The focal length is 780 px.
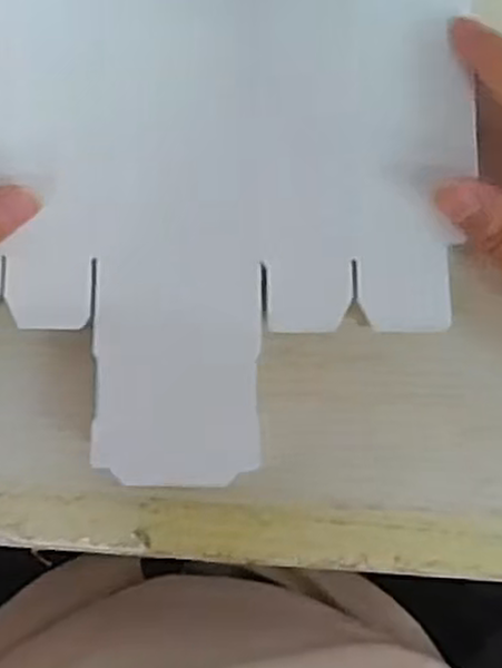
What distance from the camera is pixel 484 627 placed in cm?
44.2

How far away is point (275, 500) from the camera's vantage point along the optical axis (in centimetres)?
28.6

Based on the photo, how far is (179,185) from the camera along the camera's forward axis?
0.836 ft

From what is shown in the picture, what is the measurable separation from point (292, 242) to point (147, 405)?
7.1 cm

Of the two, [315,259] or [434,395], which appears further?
[434,395]

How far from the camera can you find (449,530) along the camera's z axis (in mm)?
292

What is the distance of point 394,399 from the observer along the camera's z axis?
0.944 ft

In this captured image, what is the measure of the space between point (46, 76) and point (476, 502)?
0.209 m

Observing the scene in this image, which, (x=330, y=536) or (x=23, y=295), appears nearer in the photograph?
(x=23, y=295)

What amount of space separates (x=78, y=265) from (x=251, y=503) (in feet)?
0.338

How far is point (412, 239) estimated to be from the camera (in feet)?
0.848

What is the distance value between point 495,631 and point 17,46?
1.239 ft

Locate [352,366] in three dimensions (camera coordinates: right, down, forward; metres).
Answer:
(0.035, 0.010, 0.286)

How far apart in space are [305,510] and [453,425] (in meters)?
0.060

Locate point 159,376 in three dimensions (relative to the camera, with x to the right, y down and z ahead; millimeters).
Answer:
(-30, 13, 253)

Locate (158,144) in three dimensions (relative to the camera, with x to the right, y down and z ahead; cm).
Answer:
(-3.1, -6.4, 25.4)

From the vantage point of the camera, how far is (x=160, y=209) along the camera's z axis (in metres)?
0.254

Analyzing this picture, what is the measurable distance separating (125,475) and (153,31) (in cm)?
14.6

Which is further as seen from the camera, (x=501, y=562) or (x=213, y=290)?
(x=501, y=562)

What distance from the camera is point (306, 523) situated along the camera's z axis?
0.944ft

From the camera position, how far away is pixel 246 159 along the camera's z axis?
0.257 meters
